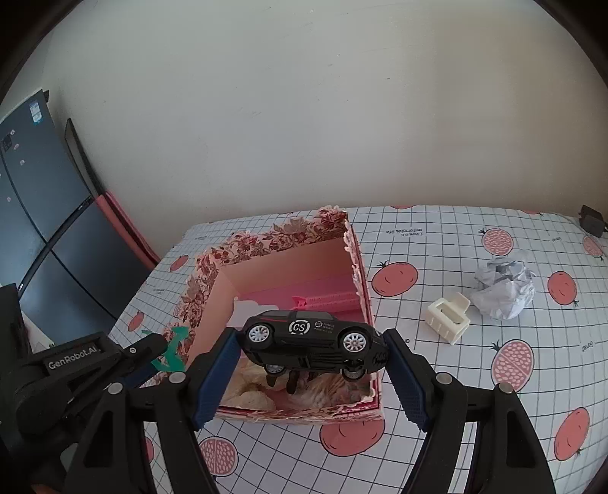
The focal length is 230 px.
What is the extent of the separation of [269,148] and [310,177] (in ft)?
0.406

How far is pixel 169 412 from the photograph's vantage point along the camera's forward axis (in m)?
0.050

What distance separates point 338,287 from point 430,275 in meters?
0.138

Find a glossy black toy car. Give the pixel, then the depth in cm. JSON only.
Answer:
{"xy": [312, 342], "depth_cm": 9.0}

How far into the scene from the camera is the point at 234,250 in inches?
13.21

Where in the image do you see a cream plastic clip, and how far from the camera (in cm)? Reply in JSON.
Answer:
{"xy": [448, 317], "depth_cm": 23.1}

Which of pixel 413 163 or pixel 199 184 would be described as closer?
pixel 413 163

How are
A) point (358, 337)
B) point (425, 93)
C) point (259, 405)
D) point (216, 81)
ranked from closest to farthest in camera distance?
point (358, 337)
point (259, 405)
point (425, 93)
point (216, 81)

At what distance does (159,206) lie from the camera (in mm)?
786

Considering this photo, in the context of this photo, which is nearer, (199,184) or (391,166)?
(391,166)

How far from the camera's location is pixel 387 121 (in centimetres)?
37.6

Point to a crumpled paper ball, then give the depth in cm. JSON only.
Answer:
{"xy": [504, 289], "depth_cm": 19.6}

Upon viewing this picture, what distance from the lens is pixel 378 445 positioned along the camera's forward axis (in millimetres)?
182

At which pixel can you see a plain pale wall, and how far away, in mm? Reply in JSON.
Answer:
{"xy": [304, 114], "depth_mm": 421}

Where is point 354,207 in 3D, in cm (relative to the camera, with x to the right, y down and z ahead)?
(11.4, -14.7, 54.3)

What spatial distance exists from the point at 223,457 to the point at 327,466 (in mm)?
133

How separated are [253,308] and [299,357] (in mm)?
280

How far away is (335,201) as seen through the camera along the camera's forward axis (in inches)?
21.77

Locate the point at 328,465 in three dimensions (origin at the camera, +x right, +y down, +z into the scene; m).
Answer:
(0.022, 0.207, 0.180)

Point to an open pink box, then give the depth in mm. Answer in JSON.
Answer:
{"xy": [289, 266], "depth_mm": 356}

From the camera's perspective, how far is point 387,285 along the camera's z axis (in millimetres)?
326

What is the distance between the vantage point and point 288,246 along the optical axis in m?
0.337
